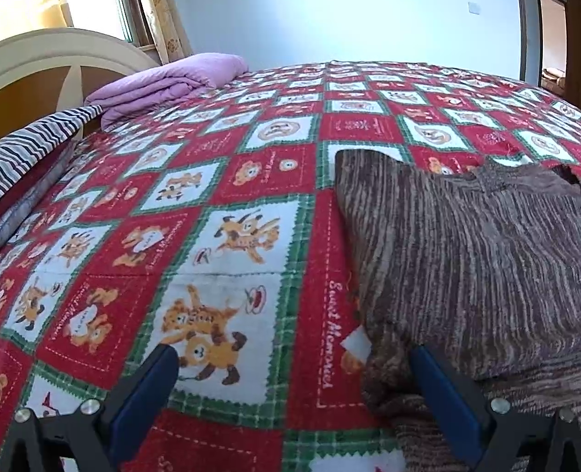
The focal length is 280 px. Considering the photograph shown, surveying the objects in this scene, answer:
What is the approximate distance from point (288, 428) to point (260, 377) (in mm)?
27

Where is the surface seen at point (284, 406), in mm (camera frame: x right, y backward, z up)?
(-3, -100, -70)

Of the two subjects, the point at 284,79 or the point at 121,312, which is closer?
the point at 121,312

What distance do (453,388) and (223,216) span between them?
0.191 m

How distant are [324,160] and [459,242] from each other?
0.155m

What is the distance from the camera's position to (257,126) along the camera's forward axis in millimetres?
363

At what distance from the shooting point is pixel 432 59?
1.514m

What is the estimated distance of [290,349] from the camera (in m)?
0.121

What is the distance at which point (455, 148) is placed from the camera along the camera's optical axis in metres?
0.273

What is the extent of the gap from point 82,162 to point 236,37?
1471mm

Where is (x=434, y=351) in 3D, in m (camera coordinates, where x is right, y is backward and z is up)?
(0.054, -0.087, -0.042)

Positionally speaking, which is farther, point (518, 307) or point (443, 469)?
point (518, 307)

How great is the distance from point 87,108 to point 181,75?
0.330 metres

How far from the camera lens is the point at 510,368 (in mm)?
82

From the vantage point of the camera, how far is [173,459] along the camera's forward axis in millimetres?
83

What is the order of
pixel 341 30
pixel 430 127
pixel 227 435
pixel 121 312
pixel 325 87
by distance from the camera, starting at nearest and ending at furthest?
pixel 227 435 → pixel 121 312 → pixel 430 127 → pixel 325 87 → pixel 341 30

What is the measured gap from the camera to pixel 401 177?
187 mm

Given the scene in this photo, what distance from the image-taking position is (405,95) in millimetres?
457

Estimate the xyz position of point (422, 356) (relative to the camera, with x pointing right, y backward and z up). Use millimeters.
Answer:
(49, -88, -43)

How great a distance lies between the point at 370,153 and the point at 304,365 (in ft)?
0.545

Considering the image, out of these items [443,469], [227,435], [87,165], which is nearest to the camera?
[443,469]

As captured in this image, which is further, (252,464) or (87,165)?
(87,165)

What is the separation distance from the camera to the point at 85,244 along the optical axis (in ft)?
0.747
